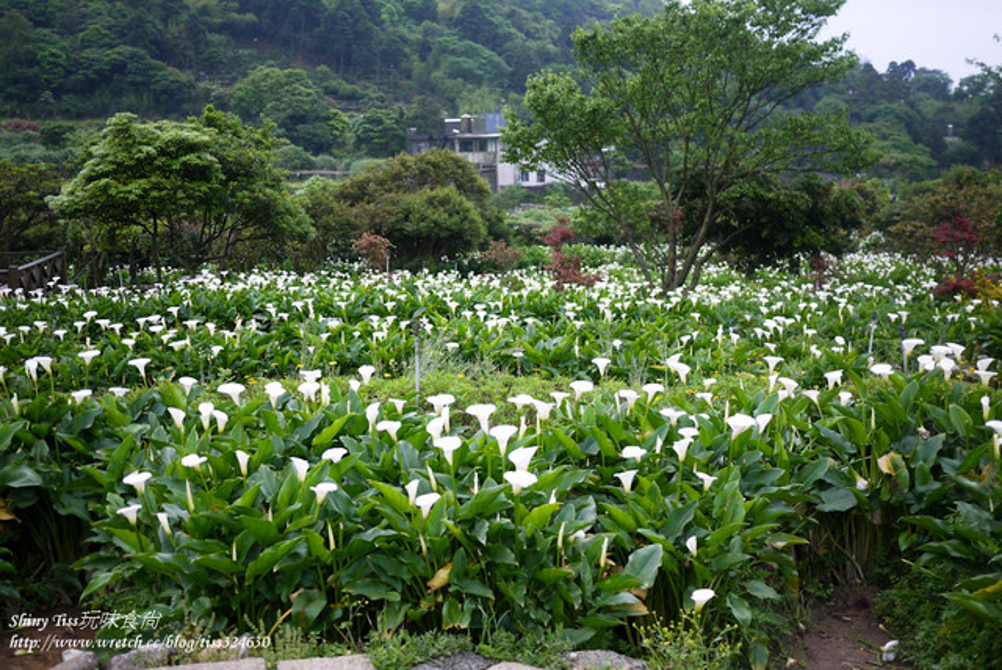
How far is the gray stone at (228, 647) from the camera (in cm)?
229.9
